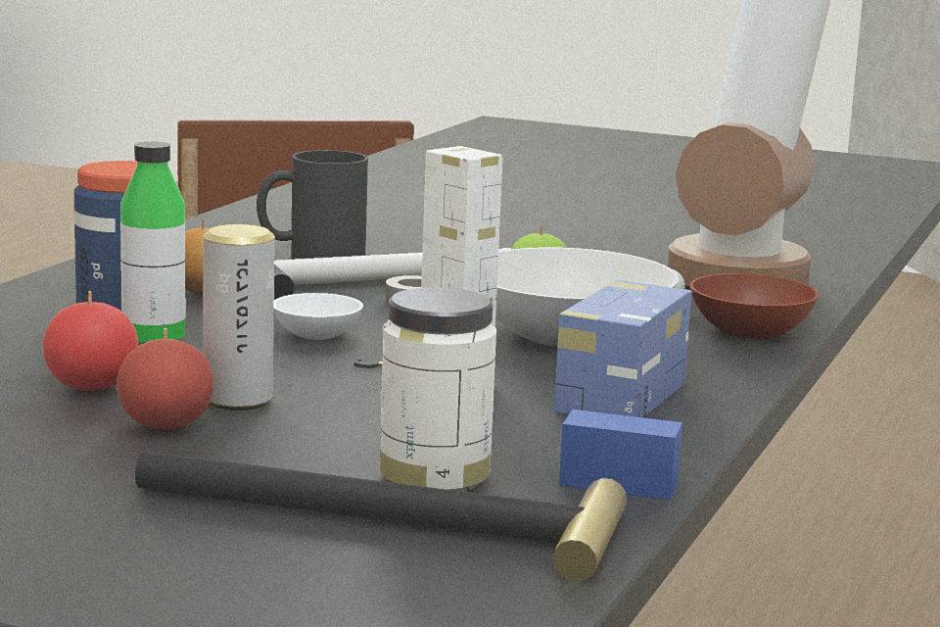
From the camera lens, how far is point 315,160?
72.34 inches

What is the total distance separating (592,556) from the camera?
1059 mm

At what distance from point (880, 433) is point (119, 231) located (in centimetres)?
304.2

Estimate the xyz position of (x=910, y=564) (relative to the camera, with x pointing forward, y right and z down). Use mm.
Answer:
(3511, 867, 494)

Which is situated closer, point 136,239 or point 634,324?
point 634,324

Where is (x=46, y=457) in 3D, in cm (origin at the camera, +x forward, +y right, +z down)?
(123.7, -29.4, 9.9)

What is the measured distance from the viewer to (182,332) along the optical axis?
60.41 inches

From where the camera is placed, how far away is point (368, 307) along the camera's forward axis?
1654 millimetres

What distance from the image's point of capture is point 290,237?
1.811 meters

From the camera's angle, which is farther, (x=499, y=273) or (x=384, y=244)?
(x=384, y=244)

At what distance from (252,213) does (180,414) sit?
2.545ft

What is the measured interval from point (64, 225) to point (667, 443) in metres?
5.147

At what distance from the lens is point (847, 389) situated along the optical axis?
15.171 feet

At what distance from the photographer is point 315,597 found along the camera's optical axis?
103.0 cm

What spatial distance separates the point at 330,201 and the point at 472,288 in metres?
0.417

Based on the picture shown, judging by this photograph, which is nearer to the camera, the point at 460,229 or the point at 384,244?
the point at 460,229

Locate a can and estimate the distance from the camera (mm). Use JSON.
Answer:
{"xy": [239, 314], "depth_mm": 1326}

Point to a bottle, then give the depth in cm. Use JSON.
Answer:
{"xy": [153, 246], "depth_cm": 149.4}

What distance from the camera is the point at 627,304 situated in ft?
4.555
